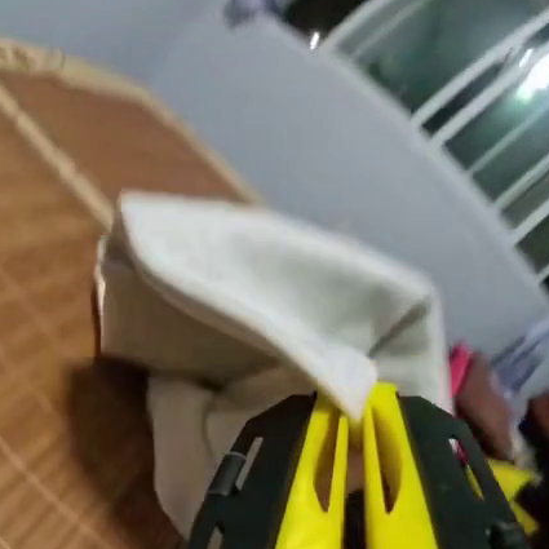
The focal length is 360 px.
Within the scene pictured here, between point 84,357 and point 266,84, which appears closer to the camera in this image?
point 84,357

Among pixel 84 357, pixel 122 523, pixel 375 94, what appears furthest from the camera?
pixel 375 94

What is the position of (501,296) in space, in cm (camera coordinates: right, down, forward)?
(159.6, 7.6, 227.9)

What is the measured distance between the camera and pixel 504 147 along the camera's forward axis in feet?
7.444

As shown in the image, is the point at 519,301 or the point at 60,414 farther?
the point at 519,301

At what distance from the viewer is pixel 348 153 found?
2.331 m

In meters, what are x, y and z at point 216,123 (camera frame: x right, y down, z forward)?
(-0.417, -1.035, 2.476)

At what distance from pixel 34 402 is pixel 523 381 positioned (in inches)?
114.74

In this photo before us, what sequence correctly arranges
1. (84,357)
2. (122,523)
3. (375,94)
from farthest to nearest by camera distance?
(375,94) → (84,357) → (122,523)

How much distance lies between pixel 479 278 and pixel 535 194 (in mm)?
806

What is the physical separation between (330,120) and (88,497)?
7.899 ft

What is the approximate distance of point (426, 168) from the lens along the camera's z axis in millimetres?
2261

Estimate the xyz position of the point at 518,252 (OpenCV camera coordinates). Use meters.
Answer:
(1.773, -0.269, 2.355)

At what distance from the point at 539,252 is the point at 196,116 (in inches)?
104.32

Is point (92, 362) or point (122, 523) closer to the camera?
point (122, 523)

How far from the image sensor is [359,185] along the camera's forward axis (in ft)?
7.716

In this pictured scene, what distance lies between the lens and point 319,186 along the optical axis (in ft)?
7.886

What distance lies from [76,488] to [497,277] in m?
2.645

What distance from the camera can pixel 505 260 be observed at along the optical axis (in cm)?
224.3

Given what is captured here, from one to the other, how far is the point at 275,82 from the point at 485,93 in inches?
55.13

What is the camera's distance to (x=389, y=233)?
2367 mm

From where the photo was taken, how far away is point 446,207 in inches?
89.47

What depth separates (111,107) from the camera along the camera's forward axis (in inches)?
49.34
